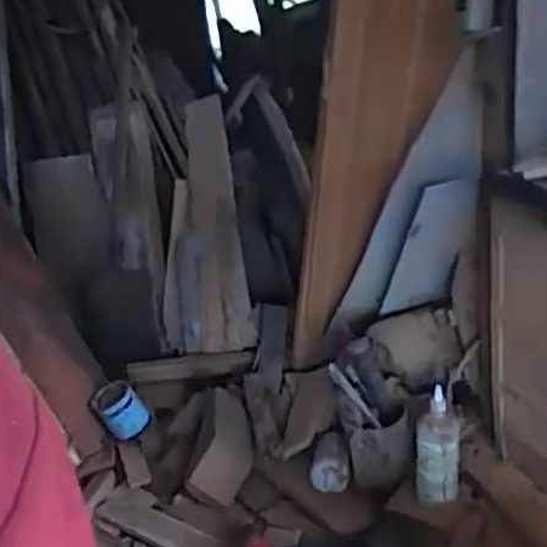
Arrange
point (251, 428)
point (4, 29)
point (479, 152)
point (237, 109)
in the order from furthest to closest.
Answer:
point (237, 109), point (4, 29), point (251, 428), point (479, 152)

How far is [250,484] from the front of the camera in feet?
5.81

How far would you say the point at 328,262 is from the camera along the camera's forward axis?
222.2cm

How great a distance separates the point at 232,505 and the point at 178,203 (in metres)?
1.42

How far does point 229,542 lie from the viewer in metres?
1.56

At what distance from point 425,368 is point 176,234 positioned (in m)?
1.20

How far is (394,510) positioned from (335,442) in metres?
0.28

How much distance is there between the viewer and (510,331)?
1.52 m

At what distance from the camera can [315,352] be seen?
7.609ft

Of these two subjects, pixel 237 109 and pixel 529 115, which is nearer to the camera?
pixel 529 115

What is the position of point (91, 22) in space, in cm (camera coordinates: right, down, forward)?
(-68.9, -94.1, 272.6)

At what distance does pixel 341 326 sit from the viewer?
7.394 ft

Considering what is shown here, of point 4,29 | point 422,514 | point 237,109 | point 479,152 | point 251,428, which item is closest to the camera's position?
point 422,514

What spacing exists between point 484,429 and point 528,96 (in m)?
0.77

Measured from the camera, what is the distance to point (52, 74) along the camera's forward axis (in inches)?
106.57

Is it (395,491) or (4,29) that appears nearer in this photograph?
(395,491)

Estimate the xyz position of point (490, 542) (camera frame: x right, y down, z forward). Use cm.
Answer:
(45.2, 56.2, 148.2)

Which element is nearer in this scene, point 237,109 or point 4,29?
point 4,29

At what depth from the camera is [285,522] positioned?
166.8 centimetres

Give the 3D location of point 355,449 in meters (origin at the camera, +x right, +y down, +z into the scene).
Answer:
(0.192, 0.411, 1.651)

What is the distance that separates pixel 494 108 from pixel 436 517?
0.89 m

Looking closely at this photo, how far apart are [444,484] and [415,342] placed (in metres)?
0.41

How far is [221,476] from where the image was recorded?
1818mm
